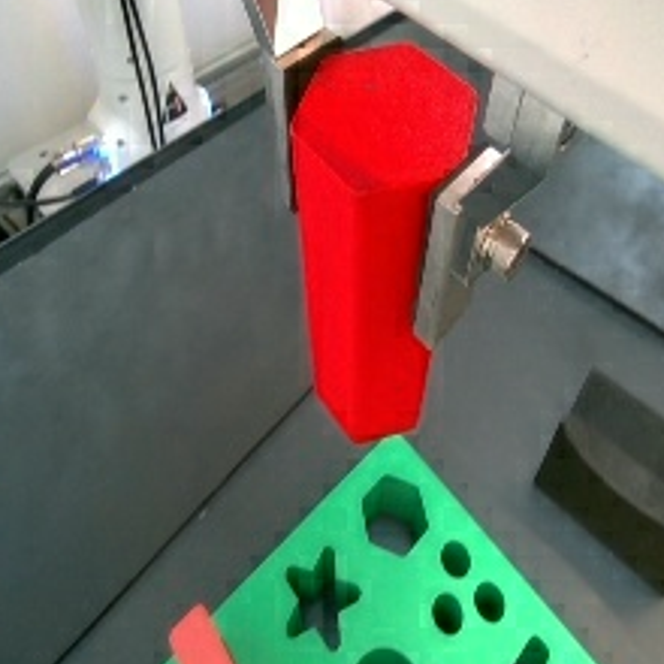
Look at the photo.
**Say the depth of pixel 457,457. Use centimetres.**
45.2 cm

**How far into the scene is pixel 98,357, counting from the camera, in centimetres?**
38.1 cm

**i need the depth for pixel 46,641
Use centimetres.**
35.6 cm

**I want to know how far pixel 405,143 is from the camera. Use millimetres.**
116 mm

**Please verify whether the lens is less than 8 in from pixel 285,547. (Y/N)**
N

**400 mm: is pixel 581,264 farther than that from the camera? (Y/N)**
Y

